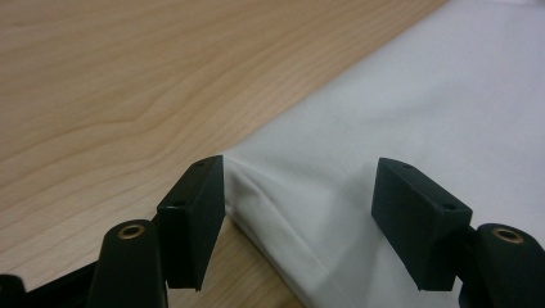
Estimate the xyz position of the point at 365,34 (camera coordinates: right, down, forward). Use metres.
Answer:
(0.065, -0.084, 0.193)

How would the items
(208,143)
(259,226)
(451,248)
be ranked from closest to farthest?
1. (451,248)
2. (259,226)
3. (208,143)

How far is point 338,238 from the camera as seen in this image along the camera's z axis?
3.60 inches

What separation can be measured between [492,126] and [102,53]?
0.22m

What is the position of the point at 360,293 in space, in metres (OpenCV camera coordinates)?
(0.026, 0.042, 0.084)

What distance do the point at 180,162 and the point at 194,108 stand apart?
0.03 m

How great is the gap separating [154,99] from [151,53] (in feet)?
0.13

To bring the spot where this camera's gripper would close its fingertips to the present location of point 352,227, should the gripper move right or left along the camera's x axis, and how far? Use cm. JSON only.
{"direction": "right", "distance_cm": 1.7}

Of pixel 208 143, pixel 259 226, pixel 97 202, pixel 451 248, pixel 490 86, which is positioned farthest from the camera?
pixel 490 86

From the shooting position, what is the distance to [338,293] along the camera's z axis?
83 millimetres

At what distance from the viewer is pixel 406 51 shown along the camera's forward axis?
174 mm

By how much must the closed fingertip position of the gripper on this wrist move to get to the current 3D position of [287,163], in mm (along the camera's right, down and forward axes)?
(-4, -4, -8)

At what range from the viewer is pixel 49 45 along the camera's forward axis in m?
0.16

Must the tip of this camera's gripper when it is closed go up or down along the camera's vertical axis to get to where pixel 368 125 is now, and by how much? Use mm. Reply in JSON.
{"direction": "up", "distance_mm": 21}

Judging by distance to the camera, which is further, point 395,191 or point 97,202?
point 97,202

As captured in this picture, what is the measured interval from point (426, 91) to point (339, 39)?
0.07 m

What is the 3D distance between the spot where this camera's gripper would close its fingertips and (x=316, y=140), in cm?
1.6

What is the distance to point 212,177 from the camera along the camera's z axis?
8.3cm

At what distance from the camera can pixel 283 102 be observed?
0.15 m

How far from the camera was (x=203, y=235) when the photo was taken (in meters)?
0.07

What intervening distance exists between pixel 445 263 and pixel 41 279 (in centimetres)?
12.8

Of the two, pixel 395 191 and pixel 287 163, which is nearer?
pixel 395 191

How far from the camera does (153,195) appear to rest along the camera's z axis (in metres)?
0.12

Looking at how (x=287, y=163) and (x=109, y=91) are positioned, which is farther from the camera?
(x=109, y=91)

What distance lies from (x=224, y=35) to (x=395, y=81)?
0.11 metres

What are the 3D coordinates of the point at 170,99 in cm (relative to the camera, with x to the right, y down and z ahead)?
(-5.4, -2.9, 14.8)

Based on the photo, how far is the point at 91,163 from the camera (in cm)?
12.3
